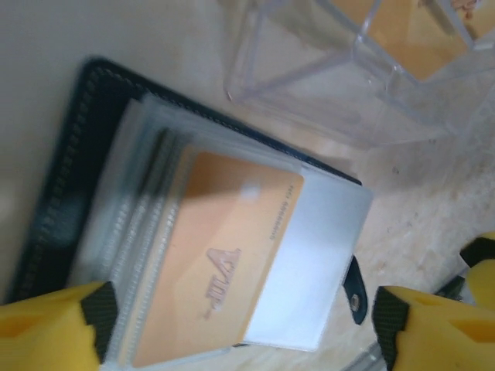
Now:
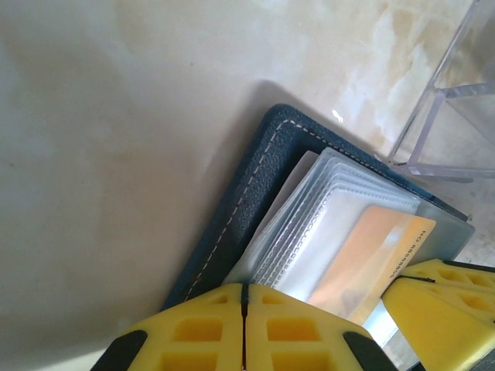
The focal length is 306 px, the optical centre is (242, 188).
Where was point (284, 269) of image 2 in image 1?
[161, 229]
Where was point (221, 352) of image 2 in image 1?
on the gripper
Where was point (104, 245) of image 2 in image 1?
out of view
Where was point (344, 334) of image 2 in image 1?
on the gripper
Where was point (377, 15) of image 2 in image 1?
out of view
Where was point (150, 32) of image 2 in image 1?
out of view
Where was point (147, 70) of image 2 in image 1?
out of view
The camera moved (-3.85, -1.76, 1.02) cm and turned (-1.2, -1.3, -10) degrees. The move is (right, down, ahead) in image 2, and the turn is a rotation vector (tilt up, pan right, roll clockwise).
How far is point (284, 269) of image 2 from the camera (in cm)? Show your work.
In image 1: (161, 229)
Lens distortion: small
Corrected for the turn = (161, 229) rotated by (1.2, 1.3, 10) degrees = (163, 208)
Shift in x = 163 - 284 = -121 px
Pixels from centre = 163 - 242 = -79 px
Depth = (focal length * move right - pixels from centre * move ahead) / shift = (306 * (-3.85) - (-79) * 1.02) / (-121) = (-1178.1 - (-80.58)) / (-121) = -1097.52 / (-121) = 9.1 cm
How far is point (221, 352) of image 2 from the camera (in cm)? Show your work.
In image 1: it moves with the camera, so can't triangulate
Depth ~ 5.7 cm
